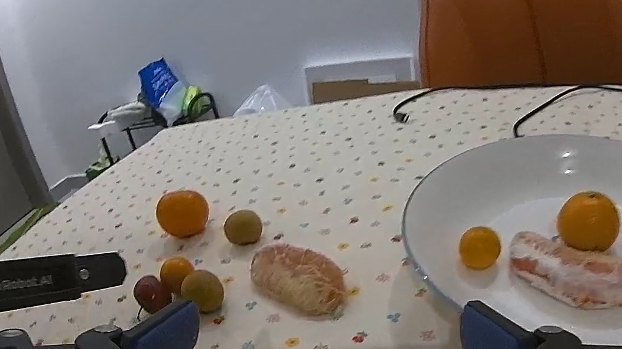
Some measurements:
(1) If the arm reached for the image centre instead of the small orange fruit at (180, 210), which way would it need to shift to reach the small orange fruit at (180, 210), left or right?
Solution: Left.
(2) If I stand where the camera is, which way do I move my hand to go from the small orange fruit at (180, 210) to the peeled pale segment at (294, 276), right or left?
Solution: Right.
